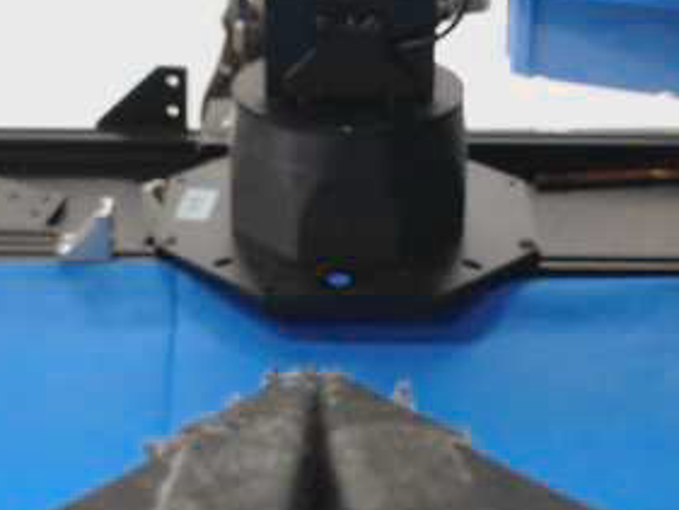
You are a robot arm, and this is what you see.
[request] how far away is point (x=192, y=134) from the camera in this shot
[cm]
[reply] 92.8cm
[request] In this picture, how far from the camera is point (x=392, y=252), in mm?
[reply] 782mm
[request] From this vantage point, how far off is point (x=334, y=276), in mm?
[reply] 775mm
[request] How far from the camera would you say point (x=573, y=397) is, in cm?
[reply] 71.2cm
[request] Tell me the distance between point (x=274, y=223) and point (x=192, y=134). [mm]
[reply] 161mm
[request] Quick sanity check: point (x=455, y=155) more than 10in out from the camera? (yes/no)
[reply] Yes
